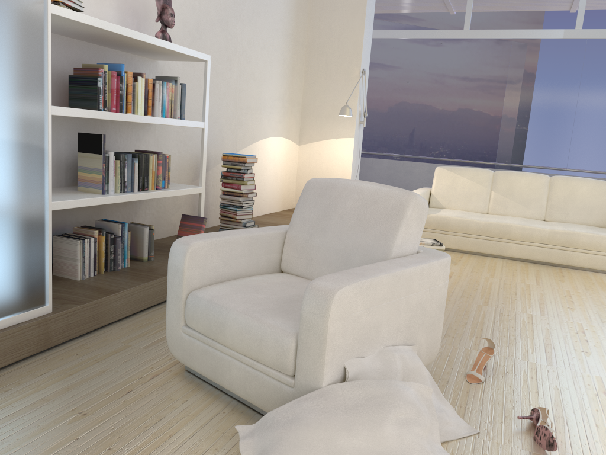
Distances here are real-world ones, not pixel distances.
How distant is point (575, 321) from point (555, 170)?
507 cm

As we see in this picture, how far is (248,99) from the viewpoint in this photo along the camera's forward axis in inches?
205

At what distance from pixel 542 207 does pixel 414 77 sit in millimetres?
8468

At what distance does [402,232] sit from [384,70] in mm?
11560

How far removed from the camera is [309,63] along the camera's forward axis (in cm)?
636

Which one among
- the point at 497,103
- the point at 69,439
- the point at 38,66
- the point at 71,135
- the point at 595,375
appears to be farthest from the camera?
the point at 497,103

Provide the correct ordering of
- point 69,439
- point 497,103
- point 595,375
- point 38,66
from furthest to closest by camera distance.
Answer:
point 497,103 → point 595,375 → point 38,66 → point 69,439

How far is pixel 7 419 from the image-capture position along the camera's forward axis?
1811 millimetres

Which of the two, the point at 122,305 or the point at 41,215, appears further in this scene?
the point at 122,305

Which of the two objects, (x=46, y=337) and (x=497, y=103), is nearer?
(x=46, y=337)

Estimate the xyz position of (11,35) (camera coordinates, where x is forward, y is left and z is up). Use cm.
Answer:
(203, 113, 74)

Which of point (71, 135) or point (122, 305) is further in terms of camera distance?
point (71, 135)

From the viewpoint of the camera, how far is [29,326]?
2.26 meters

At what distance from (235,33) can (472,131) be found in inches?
417

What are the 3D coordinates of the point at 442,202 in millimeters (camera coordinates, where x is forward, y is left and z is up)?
(5943, -1578, 285)

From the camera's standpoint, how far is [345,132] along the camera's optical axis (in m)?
6.30

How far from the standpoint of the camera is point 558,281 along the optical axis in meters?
4.50

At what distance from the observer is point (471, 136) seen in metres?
14.1

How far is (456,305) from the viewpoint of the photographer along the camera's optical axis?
356cm

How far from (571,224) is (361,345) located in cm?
428

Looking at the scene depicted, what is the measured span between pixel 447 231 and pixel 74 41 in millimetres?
3839

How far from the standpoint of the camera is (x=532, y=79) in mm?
7792

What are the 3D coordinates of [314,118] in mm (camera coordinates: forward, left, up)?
(6421, -141, 1329)
